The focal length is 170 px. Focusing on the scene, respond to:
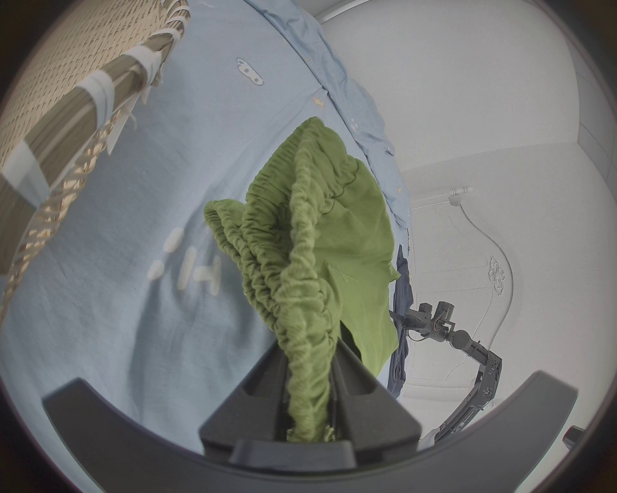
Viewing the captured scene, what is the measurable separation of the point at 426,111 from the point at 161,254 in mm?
1794

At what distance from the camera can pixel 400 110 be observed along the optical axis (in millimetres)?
1033

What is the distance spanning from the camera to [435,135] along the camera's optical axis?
1107mm

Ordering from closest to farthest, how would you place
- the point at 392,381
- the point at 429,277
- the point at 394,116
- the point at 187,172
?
1. the point at 187,172
2. the point at 392,381
3. the point at 429,277
4. the point at 394,116

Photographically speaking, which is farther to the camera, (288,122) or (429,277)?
(429,277)

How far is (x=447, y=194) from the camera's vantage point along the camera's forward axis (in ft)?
3.394

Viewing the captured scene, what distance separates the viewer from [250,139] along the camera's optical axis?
0.144m

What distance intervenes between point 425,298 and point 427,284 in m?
0.088

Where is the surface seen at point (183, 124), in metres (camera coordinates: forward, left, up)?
(0.091, 0.096, 0.095)

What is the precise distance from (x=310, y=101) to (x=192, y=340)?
1.307 feet

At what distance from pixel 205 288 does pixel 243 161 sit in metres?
0.112

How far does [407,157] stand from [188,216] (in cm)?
189.3

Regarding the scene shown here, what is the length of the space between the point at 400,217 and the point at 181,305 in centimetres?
87.3

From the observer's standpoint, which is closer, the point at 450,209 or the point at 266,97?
the point at 266,97

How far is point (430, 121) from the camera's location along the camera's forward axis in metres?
1.014

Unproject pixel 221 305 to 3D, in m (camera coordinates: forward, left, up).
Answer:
(0.106, 0.061, -0.042)

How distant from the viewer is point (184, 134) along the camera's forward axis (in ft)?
0.303

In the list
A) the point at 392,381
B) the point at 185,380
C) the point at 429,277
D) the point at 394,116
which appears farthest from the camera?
the point at 394,116

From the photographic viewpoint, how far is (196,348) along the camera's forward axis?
85mm

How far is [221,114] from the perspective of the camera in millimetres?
118

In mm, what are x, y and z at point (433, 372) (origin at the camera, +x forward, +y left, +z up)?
(614, -663, -666)

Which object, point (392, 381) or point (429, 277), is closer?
point (392, 381)

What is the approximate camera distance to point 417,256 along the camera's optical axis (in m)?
1.004
